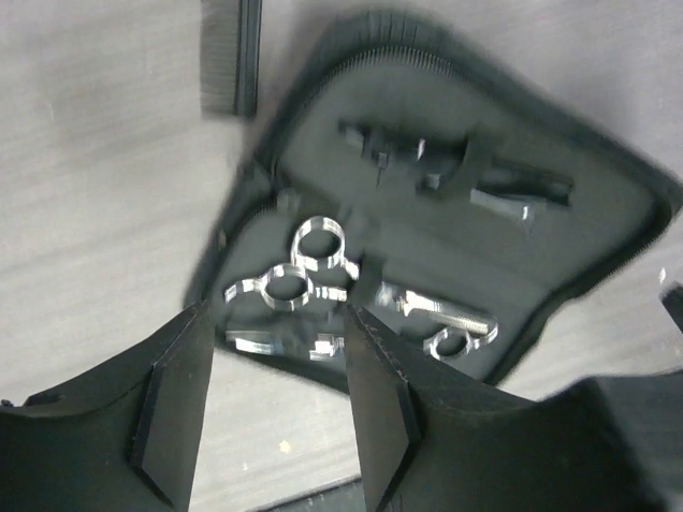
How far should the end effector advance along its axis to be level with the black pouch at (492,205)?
Approximately 81 millimetres
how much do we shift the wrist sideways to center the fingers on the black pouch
104 millimetres right
